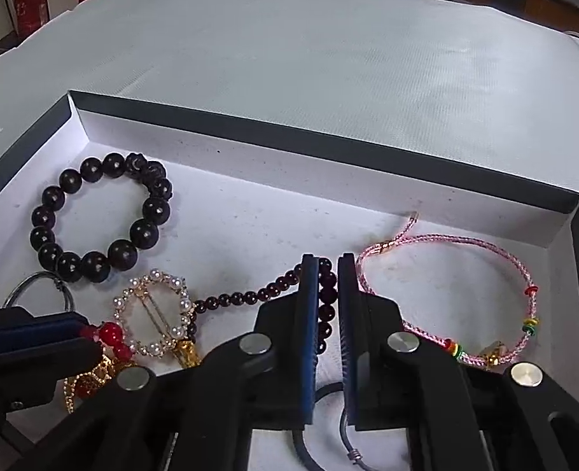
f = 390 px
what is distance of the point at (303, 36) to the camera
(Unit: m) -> 0.318 m
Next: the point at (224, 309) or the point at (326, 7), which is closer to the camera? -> The point at (224, 309)
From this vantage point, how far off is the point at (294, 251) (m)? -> 0.182 m
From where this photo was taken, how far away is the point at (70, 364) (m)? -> 0.117 m
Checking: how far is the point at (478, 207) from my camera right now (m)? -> 0.170 m
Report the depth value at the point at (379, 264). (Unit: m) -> 0.176 m
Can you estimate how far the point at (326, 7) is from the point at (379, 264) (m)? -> 0.309 m
